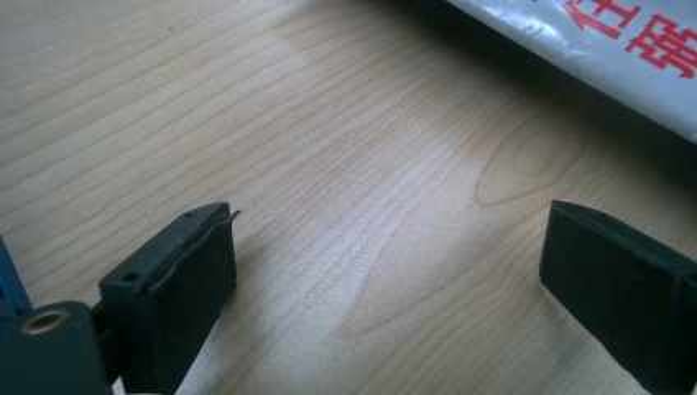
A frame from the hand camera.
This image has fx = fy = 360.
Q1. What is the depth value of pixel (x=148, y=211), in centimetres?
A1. 10.9 cm.

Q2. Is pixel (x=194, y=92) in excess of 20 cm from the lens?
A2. No.

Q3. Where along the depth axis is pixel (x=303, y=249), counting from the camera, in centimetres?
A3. 10.4 cm.

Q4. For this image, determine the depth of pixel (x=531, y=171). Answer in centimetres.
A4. 11.8 cm.

